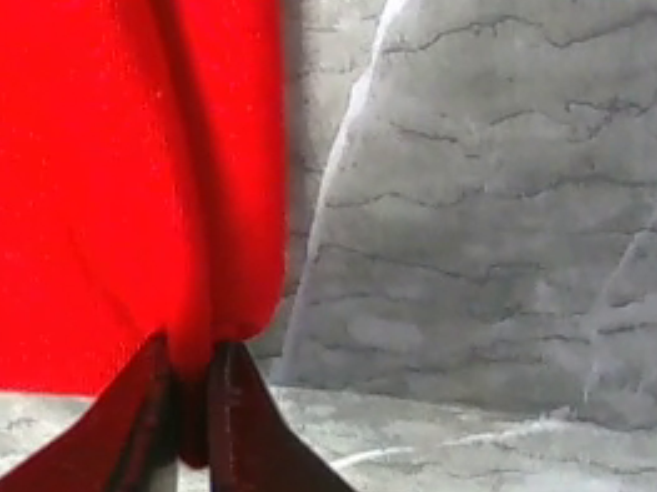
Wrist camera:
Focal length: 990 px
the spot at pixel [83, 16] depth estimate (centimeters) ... 9.9
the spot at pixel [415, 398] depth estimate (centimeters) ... 14.3
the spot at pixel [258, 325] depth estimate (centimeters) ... 13.2
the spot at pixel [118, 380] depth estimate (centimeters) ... 12.1
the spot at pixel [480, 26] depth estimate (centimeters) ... 9.7
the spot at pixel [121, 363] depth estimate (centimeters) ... 14.1
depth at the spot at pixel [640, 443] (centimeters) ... 13.5
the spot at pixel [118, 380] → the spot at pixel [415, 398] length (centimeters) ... 4.5
